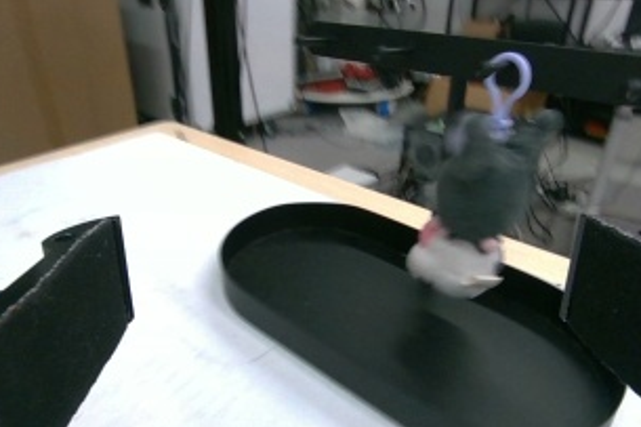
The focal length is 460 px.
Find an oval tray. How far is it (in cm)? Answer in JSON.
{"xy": [478, 371], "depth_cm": 29.7}
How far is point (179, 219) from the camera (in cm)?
47.6
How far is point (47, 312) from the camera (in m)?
0.066
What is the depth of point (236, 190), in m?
0.535
